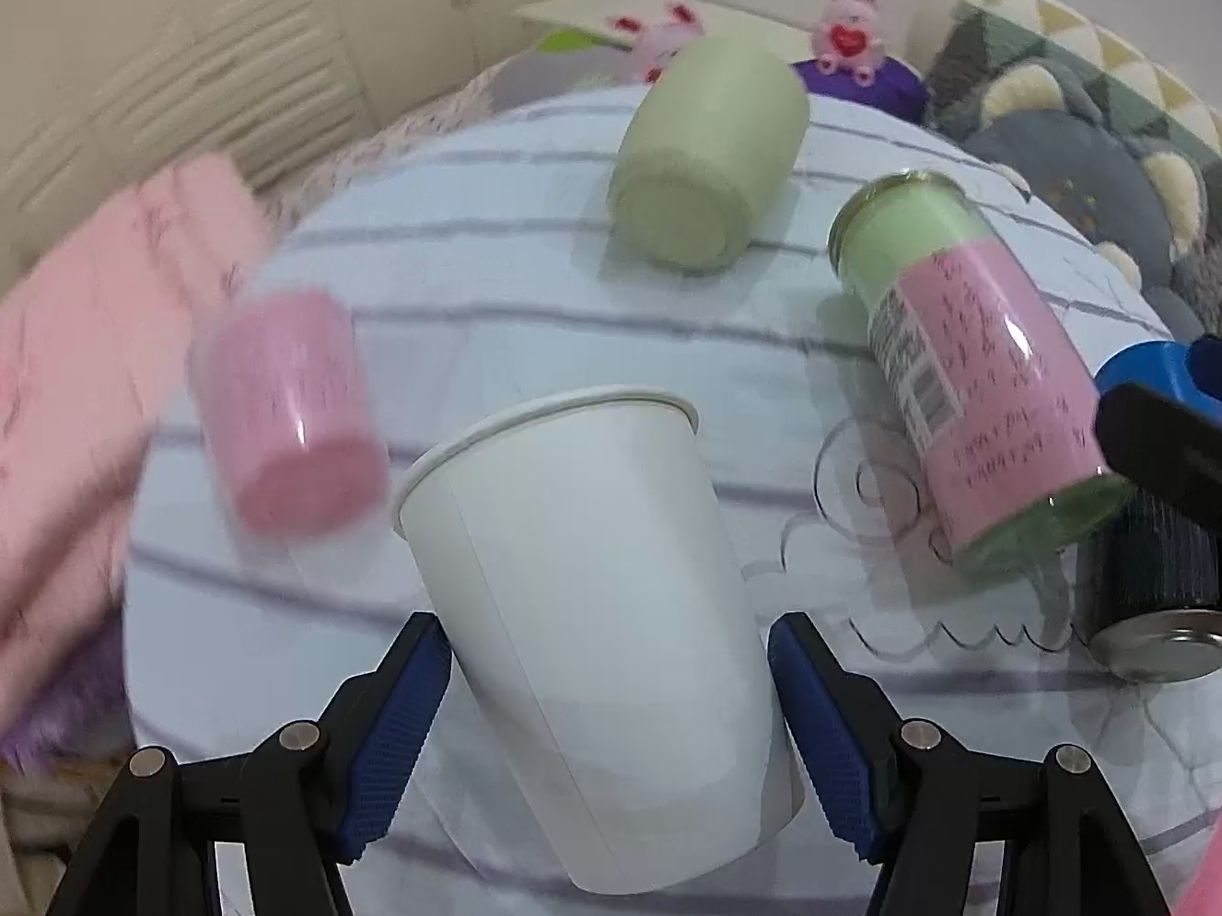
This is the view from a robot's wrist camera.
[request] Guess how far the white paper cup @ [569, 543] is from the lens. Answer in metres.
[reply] roughly 0.091 m
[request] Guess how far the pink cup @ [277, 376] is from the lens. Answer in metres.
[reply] roughly 0.152 m
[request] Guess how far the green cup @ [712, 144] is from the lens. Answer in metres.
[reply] roughly 0.184 m
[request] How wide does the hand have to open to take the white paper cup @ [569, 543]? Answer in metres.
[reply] roughly 0.053 m
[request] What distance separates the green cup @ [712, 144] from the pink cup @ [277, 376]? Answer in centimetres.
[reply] roughly 17.1 cm
